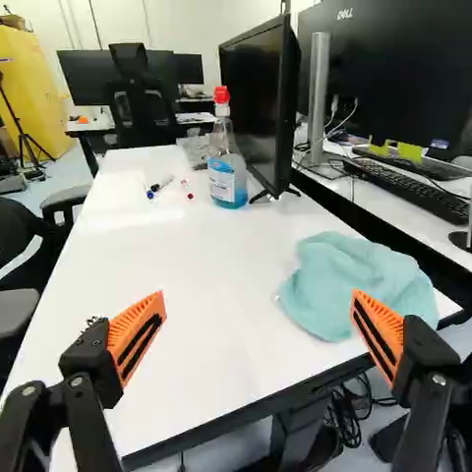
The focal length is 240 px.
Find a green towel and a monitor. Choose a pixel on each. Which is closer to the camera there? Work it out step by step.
Green towel: pixel (338, 263), depth: about 37.3 cm
Monitor: pixel (260, 59), depth: about 49.2 cm
Depths: 37.3 < 49.2
Closer to the camera: green towel
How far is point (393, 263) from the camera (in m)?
0.362
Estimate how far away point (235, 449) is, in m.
0.801
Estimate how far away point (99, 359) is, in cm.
11.0
